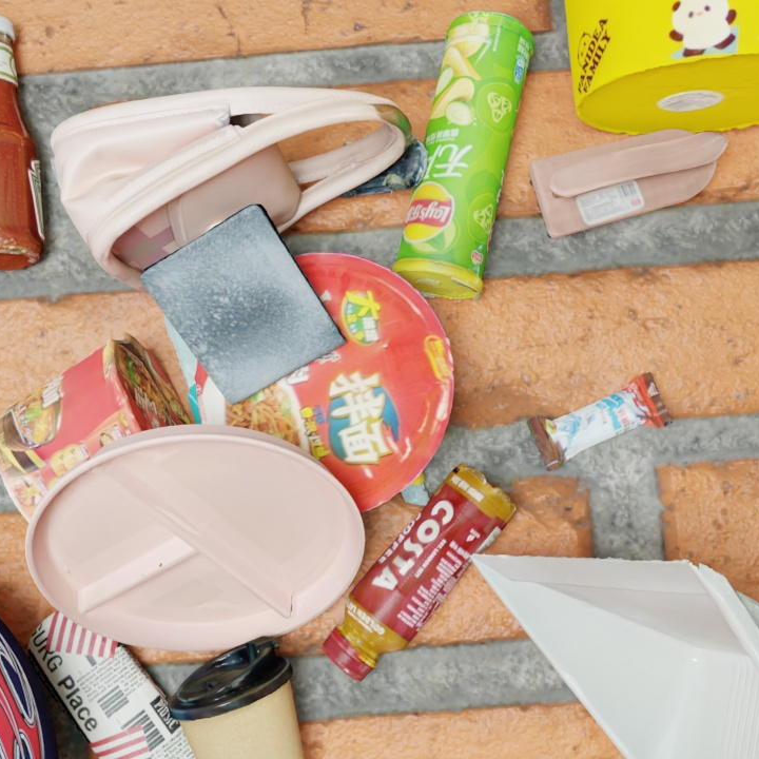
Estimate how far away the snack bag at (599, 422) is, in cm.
75.1
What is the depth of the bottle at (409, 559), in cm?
72.1
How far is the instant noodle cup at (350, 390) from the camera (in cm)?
72.6
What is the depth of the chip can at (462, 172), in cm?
75.6
